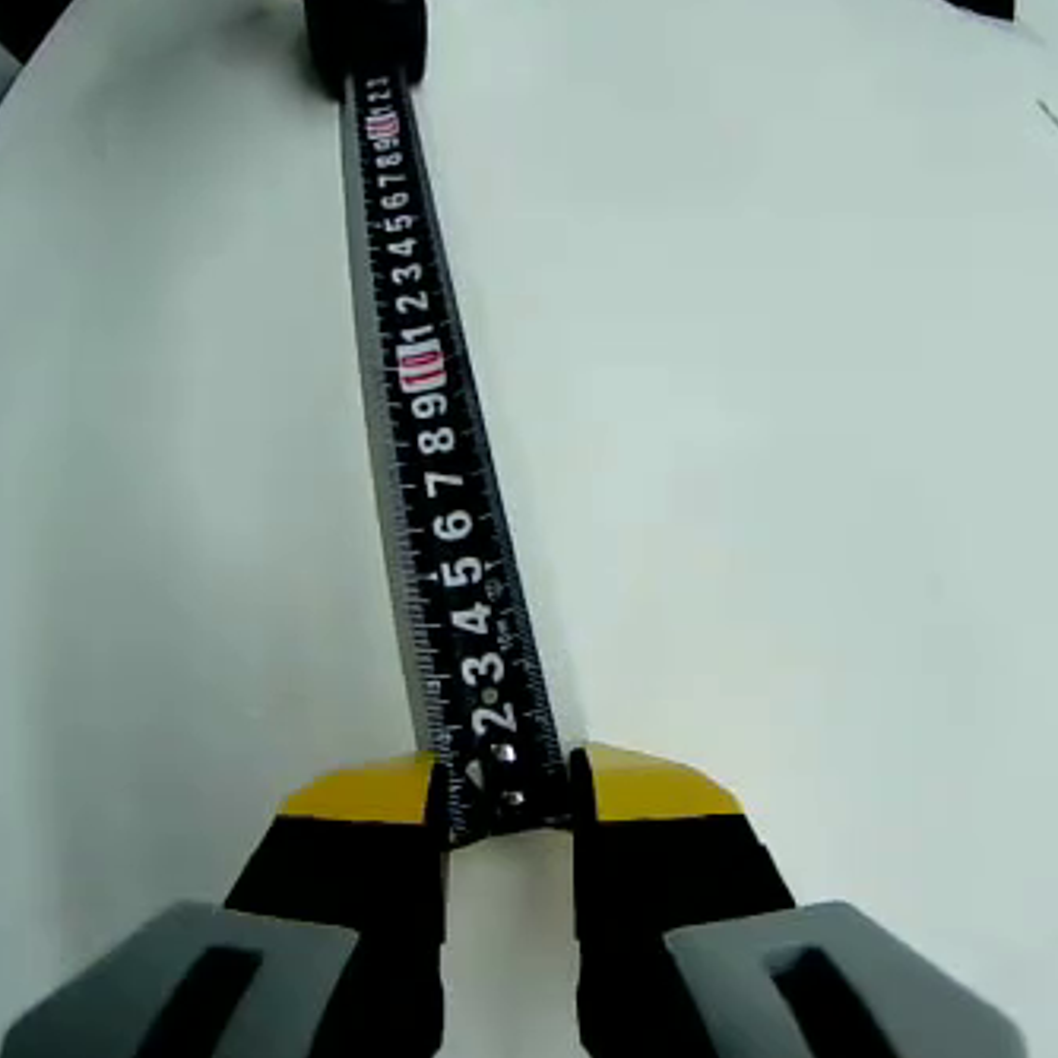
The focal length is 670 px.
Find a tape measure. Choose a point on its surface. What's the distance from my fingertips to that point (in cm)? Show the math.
Where the fingertips would meet: pixel (510, 746), depth ~ 12.5 cm
Tape measure: pixel (454, 578), depth ~ 13.2 cm
Forward = object depth - fingertip depth = 13.2 - 12.5 = 0.7 cm
Right of the fingertips ~ -1.1 cm
Down from the fingertips ~ -3.4 cm
Total distance = sqrt(forward**2 + right**2 + down**2) = sqrt(0.7**2 + (-1.1)**2 + (-3.4)**2) = 3.6 cm
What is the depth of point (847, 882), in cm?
10.7
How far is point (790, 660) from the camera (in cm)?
13.2
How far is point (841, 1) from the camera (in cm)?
28.5
